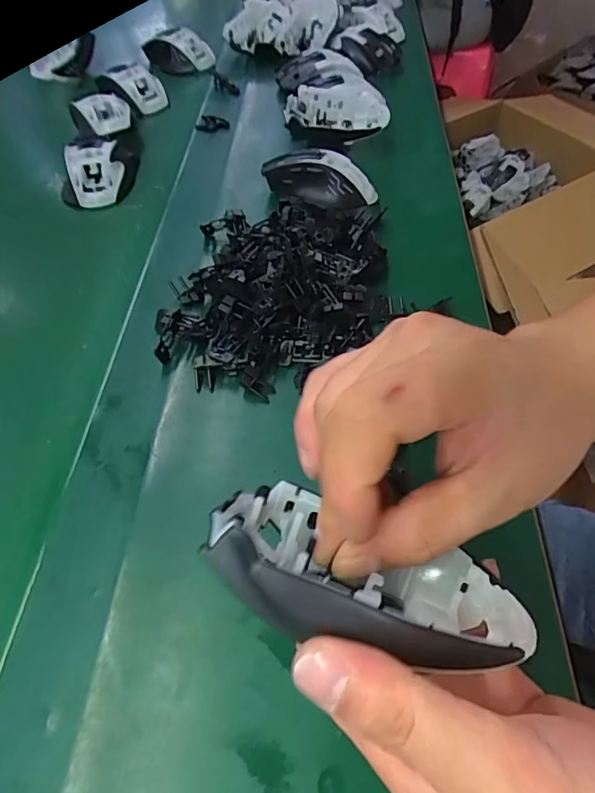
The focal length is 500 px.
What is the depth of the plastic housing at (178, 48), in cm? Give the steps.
Endpoints: (143, 51), (213, 51)
True size ≈ 9.6 cm
Size in pixels = 213 - 143 = 70 px
Distance from the camera = focal length × true size / size in pixels = 500 × 9.6 / 70 = 68.6 cm
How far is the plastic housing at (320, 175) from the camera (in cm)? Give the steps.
Endpoints: (261, 174), (372, 183)
True size ≈ 10.7 cm
Size in pixels = √((372 - 261)² + (183 - 174)²) = 111 px
Distance from the camera = focal length × true size / size in pixels = 500 × 10.7 / 111 = 48.2 cm
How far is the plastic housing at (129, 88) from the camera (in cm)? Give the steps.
Endpoints: (109, 69), (167, 108)
True size ≈ 8.8 cm
Size in pixels = √((167 - 109)² + (108 - 69)²) = 70 px
Distance from the camera = focal length × true size / size in pixels = 500 × 8.8 / 70 = 62.9 cm
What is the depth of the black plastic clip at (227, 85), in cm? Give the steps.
Endpoints: (213, 79), (240, 94)
True size ≈ 3.9 cm
Size in pixels = √((240 - 213)² + (94 - 79)²) = 31 px
Distance from the camera = focal length × true size / size in pixels = 500 × 3.9 / 31 = 62.9 cm
